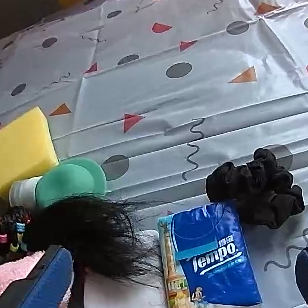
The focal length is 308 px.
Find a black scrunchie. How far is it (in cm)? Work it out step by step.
Position in the image: (254, 185)
Endpoints: (236, 165), (277, 228)
Span in the image = √((277 - 236)² + (228 - 165)²) = 75 px
Real span ≈ 4.9 cm
Distance from the camera = focal length × real span / span in the image = 308 × 4.9 / 75 = 20.1 cm
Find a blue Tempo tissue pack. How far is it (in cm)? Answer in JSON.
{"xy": [210, 263], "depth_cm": 17.2}
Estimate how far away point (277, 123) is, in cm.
25.7
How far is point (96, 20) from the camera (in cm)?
53.9
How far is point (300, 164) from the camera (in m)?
0.226
